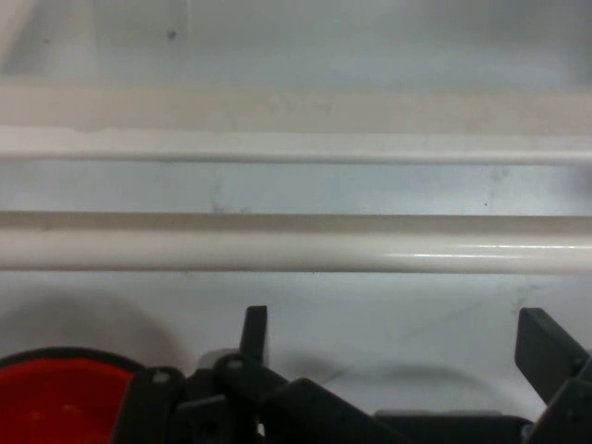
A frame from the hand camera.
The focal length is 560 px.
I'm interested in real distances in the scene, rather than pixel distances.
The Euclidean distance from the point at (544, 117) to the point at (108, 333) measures 0.243 m.
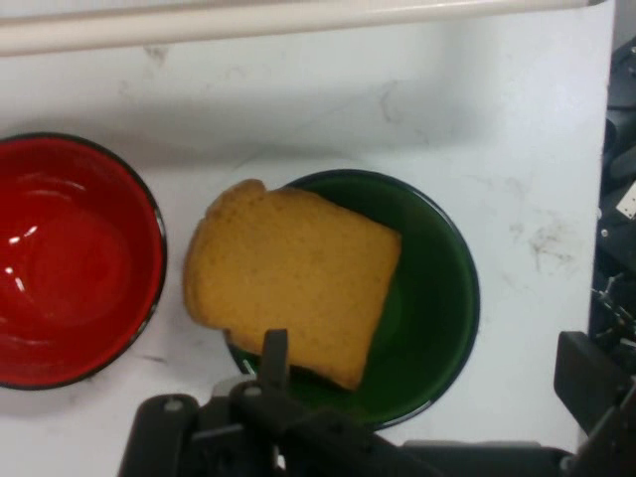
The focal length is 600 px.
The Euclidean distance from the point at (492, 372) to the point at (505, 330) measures 0.030 m.
